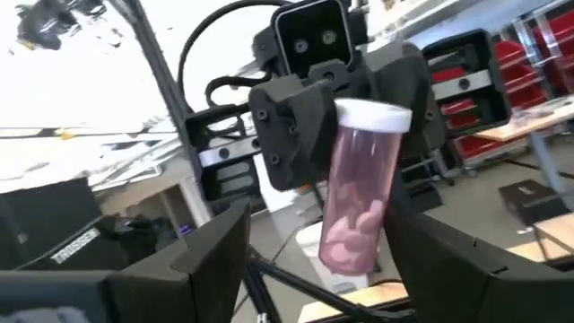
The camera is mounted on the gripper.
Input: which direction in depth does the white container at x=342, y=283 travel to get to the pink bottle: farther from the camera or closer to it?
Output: Closer.
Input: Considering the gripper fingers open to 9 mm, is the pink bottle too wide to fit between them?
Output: Yes.
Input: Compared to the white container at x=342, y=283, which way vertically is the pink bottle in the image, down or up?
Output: Up.
